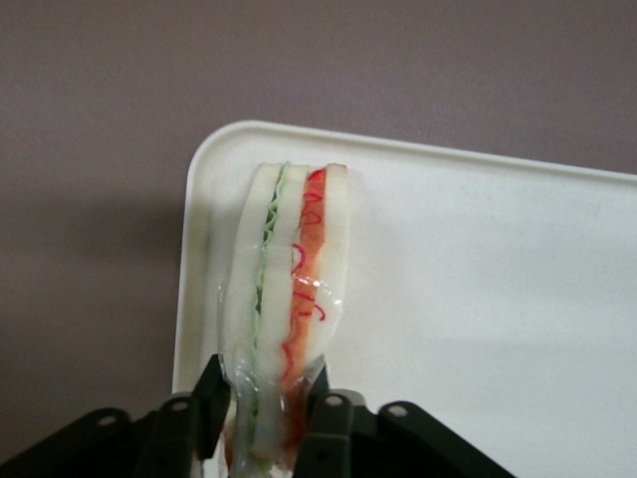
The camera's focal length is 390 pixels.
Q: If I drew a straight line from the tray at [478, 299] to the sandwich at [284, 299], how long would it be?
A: approx. 141 millimeters
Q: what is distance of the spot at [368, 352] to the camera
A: approx. 232 millimeters
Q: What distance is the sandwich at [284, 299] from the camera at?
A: approx. 140 millimeters
